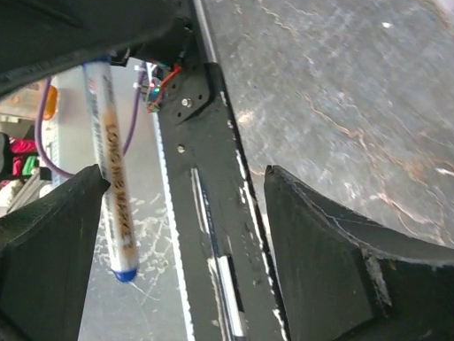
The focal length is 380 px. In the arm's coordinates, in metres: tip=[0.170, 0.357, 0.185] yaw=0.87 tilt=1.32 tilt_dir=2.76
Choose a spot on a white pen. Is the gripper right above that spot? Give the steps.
White pen: pixel (96, 70)
Where the gripper would land: (388, 200)
Error right in the picture ≈ -0.008 m
Error up in the picture ≈ 0.036 m
Picture right, in the arm's axes = (cos(yaw), sin(yaw)) = (cos(0.87), sin(0.87)) = (0.645, 0.764)
Picture up, in the arm's axes = (-sin(yaw), cos(yaw)) = (-0.764, 0.645)
Move = error right × picture right + error up × picture up = -0.008 × (0.645, 0.764) + 0.036 × (-0.764, 0.645) = (-0.033, 0.017) m
Target = tip + move = (0.170, 0.357) + (-0.033, 0.017) = (0.137, 0.374) m
Distance to move = √((-0.033)² + 0.017²) = 0.037 m
Lined up (within 0.02 m)? 0.037 ≥ 0.02, so no
